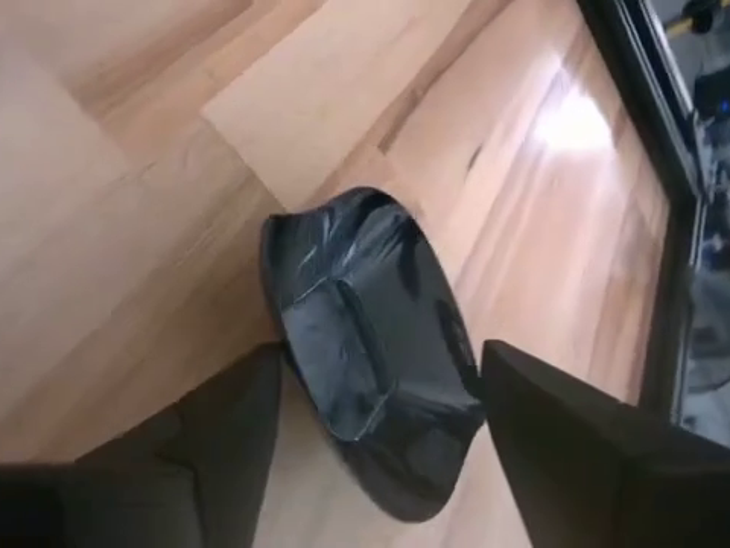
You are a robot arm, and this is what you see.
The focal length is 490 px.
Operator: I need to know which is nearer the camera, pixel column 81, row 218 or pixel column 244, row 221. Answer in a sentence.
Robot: Pixel column 81, row 218 is closest.
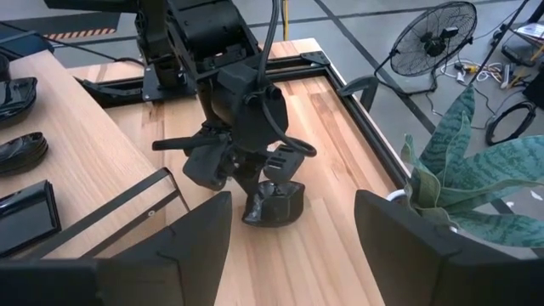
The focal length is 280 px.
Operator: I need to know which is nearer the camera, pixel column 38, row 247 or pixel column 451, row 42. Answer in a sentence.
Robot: Pixel column 38, row 247 is closest.
